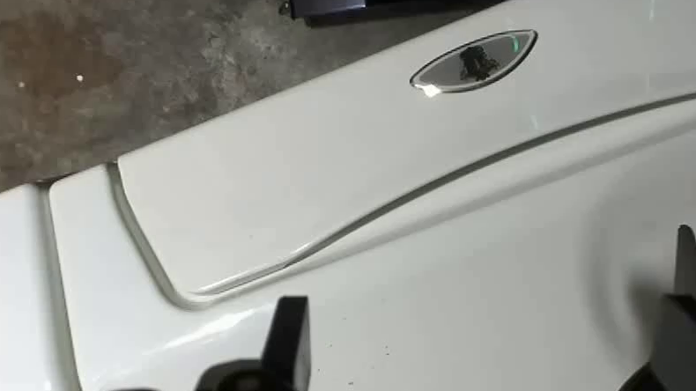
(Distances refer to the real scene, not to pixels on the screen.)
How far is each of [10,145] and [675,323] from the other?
148.5 centimetres

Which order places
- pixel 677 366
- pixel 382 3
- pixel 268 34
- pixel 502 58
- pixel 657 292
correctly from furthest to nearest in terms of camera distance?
1. pixel 268 34
2. pixel 382 3
3. pixel 502 58
4. pixel 657 292
5. pixel 677 366

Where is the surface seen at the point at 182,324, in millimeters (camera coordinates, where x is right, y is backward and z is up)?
(-117, -456, -92)

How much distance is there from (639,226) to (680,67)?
0.366ft

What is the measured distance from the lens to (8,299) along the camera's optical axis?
0.48 m

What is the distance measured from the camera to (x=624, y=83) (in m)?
0.44

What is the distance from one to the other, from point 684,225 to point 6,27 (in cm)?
138.8

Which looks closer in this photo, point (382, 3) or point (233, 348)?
point (233, 348)

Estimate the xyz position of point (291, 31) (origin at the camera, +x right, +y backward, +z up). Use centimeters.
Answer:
(-11.4, -133.3, 33.0)

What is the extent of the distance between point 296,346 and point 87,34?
4.597ft

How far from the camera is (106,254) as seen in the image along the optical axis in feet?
1.59

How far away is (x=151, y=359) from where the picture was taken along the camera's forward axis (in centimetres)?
45.5

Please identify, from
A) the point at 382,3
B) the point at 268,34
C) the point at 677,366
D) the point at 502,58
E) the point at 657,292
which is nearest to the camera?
the point at 677,366

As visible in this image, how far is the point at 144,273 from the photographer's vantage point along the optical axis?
1.545 ft

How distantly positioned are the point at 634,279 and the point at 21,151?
4.329ft

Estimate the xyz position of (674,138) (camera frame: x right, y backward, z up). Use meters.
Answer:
(0.216, -0.426, 0.037)

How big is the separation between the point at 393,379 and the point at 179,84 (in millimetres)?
1054

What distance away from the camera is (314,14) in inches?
47.65

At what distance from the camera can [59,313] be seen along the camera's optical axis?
1.553ft

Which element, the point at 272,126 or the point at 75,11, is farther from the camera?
the point at 75,11

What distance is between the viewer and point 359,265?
0.44 meters

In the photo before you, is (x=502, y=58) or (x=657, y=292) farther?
(x=502, y=58)

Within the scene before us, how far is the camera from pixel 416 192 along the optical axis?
44.9 centimetres
